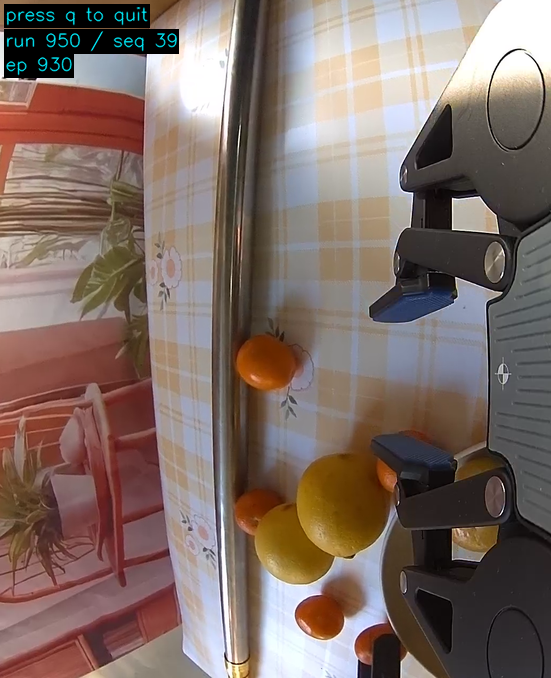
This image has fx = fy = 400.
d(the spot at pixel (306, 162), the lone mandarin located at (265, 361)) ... 13 cm.
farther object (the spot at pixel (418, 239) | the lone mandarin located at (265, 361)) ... The lone mandarin located at (265, 361).
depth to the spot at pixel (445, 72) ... 17 cm.
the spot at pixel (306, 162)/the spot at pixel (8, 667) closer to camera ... The spot at pixel (306, 162).
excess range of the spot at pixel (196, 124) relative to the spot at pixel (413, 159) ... 23 cm.
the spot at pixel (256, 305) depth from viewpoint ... 29 cm.
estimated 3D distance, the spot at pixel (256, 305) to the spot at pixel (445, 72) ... 20 cm.
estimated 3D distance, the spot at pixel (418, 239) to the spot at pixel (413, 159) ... 2 cm.
